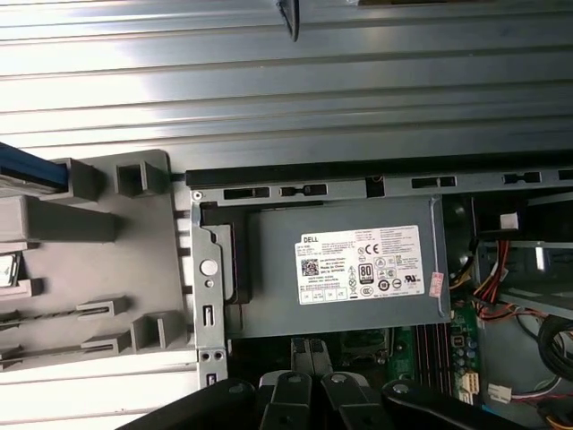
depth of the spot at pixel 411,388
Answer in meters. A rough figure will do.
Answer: 0.10 m
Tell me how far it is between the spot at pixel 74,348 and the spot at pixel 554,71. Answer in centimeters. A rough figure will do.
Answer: 59 cm
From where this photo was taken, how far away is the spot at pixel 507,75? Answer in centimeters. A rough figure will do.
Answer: 39 cm
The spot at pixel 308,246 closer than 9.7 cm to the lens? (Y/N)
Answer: N
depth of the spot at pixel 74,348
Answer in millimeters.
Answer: 355 mm
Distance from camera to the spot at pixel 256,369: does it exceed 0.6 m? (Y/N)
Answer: N
